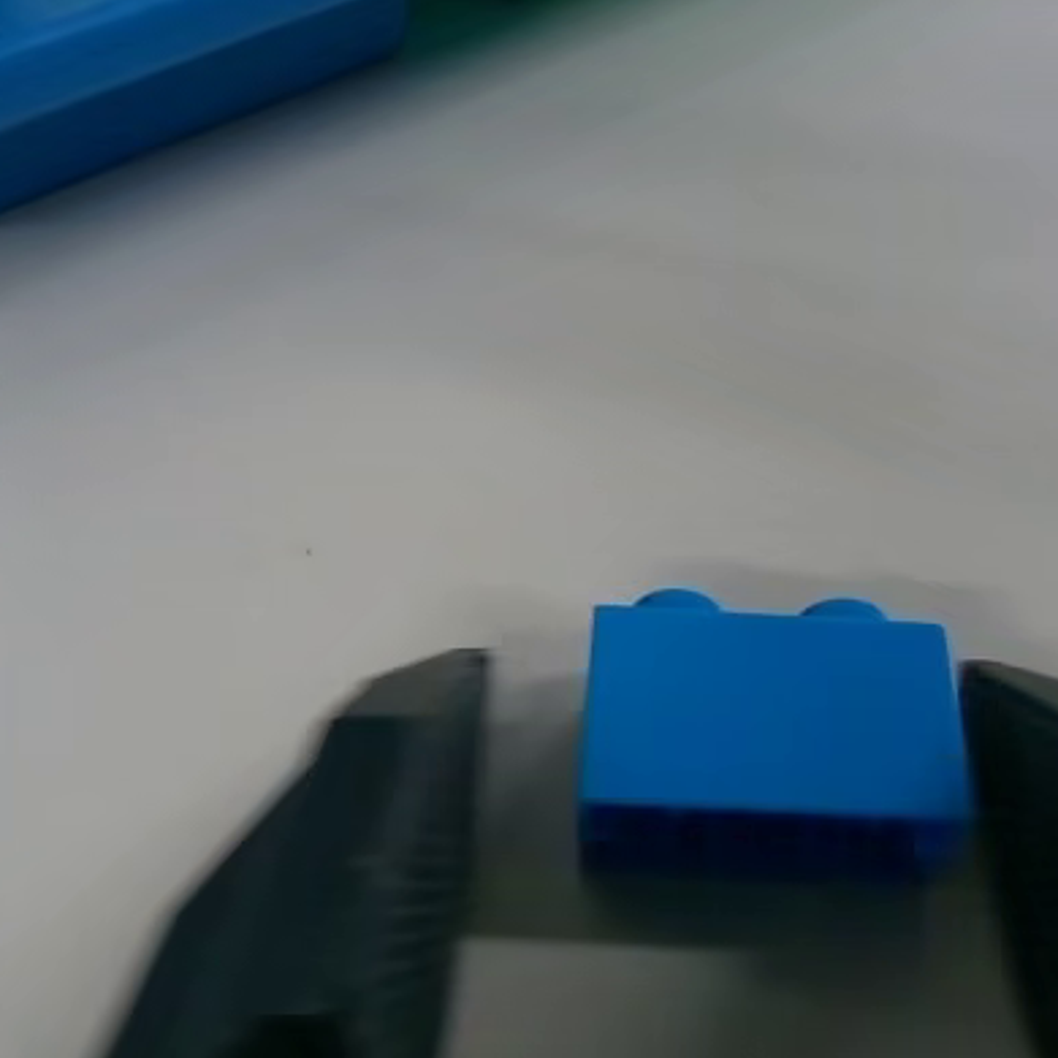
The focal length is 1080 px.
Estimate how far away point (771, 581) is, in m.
0.111
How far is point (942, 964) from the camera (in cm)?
9.0
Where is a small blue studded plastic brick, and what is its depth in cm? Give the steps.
Position in the image: (777, 736)
Opposite edges: (584, 727), (963, 750)
Apparent size = sqrt((963 - 584)**2 + (750 - 727)**2) = 380 px
True size ~ 3.1 cm
Distance from the camera = focal length * true size / apparent size = 1080 * 3.1 / 380 = 8.8 cm
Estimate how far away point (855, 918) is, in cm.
9.3
